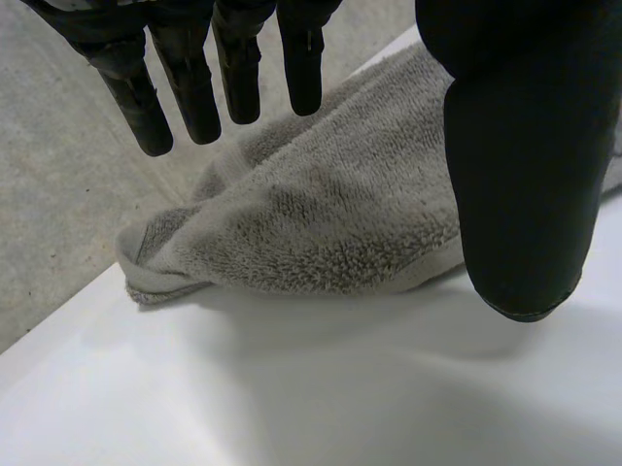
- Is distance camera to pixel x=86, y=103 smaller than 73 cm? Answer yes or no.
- yes
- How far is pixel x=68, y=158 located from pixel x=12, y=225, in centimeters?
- Around 9.6 cm, point to point.
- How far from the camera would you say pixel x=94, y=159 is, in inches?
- Pixel x=94, y=159 sits about 18.3 in away.
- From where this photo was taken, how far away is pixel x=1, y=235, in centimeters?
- 41.4 cm.
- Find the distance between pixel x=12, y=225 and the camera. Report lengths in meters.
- It's roughly 0.419 m from the lens.
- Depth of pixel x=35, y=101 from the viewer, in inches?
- About 16.8 in.
